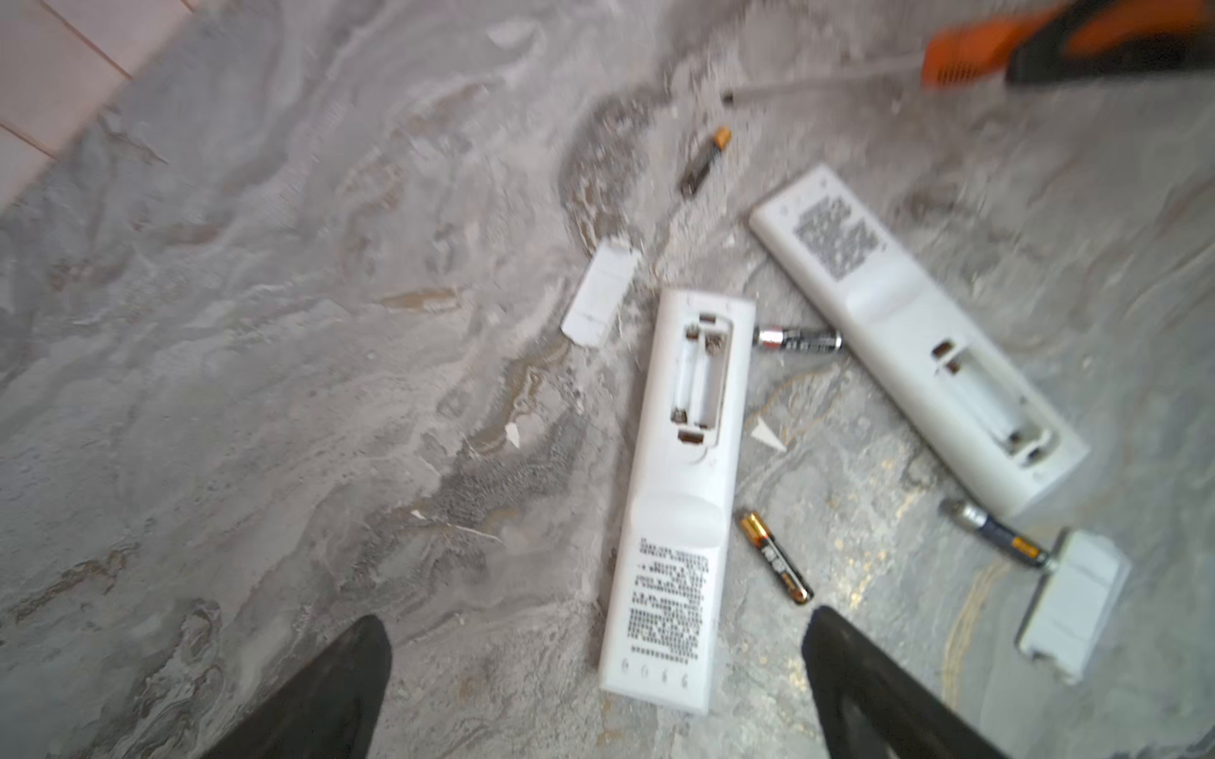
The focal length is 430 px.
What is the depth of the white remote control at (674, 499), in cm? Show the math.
Real span ≈ 4.8 cm
Endpoints: (628, 493), (731, 507)
Span in pixels = sqrt((731 - 628)^2 + (507 - 493)^2) = 104 px
Depth = focal length * real span / span in pixels = 430 * 4.8 / 104 = 19.8 cm
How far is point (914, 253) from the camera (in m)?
0.234
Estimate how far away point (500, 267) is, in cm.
24.9
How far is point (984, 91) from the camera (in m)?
0.252
